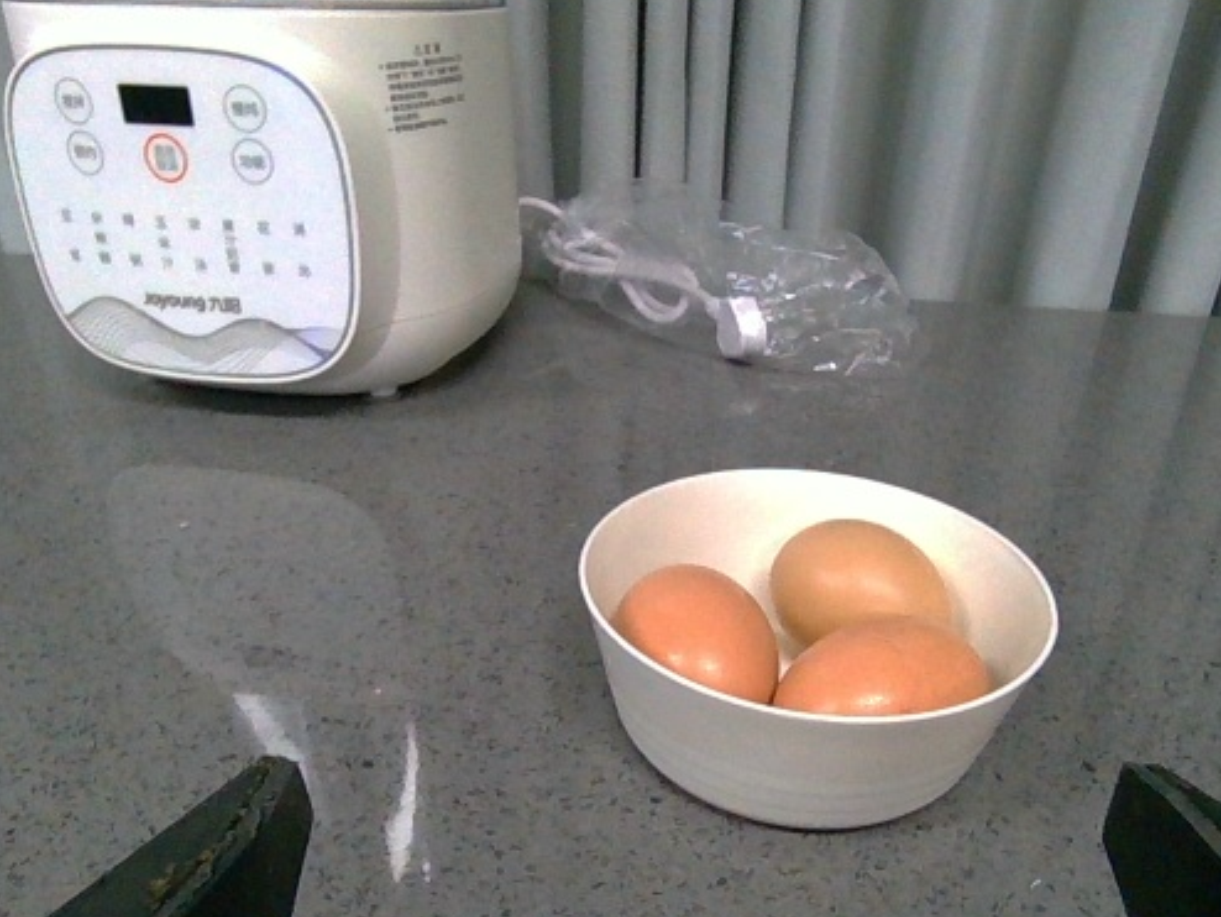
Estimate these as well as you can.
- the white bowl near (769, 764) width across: 10.3 cm
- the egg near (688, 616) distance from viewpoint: 24.6 cm
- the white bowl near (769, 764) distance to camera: 21.6 cm
